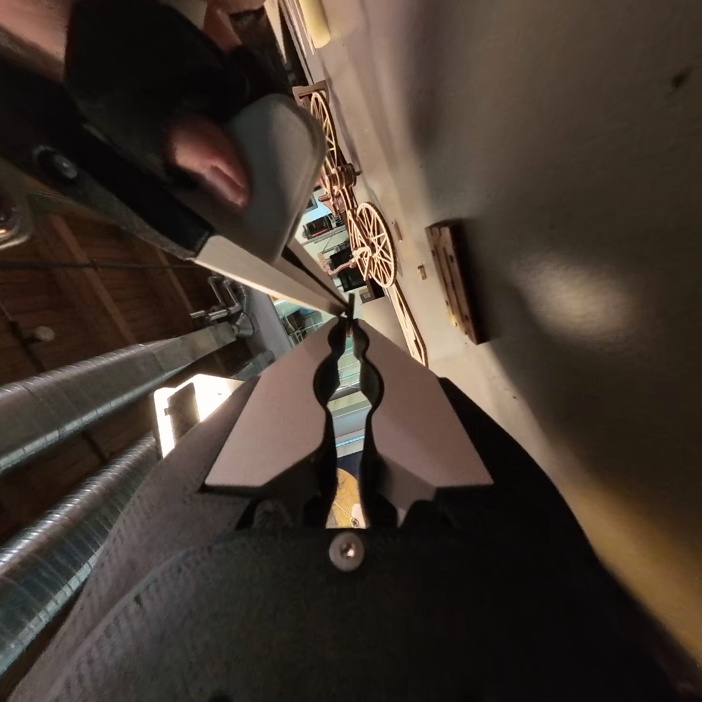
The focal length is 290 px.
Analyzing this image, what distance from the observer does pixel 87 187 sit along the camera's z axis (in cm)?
8.0

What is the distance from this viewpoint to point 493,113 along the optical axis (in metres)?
0.046

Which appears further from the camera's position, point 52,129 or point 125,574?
point 52,129

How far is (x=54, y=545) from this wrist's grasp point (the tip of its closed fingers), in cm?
237.5

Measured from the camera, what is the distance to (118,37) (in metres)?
0.079

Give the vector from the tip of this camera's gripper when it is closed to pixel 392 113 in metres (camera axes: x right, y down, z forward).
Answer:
(0.014, -0.064, -0.055)

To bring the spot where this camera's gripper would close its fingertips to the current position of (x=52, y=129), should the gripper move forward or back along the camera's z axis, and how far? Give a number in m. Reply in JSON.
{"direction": "back", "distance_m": 0.078}

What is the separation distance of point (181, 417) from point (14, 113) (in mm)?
596

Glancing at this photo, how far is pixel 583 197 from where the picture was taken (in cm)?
3.5

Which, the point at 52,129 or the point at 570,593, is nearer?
the point at 570,593

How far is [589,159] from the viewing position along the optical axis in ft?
0.107

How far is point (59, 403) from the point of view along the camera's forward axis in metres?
1.930

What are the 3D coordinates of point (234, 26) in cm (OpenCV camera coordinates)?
(-59.9, -166.8, 151.5)

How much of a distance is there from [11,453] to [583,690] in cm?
252.9

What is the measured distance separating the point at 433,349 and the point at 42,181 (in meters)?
0.195

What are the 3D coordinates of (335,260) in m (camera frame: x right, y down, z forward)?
(-0.170, -1.013, 3.298)

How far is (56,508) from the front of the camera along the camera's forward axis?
1.720m

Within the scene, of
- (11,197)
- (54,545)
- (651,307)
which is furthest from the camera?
(54,545)

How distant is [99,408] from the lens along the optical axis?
2173 mm

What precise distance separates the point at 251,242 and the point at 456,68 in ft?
0.258

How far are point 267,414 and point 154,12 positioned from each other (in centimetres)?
11.2

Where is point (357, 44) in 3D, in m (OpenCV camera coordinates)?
(0.002, -0.114, 0.109)

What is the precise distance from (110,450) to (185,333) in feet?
6.107

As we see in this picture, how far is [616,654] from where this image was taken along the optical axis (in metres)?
0.042

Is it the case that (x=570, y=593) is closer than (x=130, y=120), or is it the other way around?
(x=570, y=593)

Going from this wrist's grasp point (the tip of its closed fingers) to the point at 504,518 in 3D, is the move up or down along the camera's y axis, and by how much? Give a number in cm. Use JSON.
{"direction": "down", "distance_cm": 4.9}

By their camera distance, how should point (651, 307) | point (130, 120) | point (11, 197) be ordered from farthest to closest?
point (11, 197) > point (130, 120) > point (651, 307)
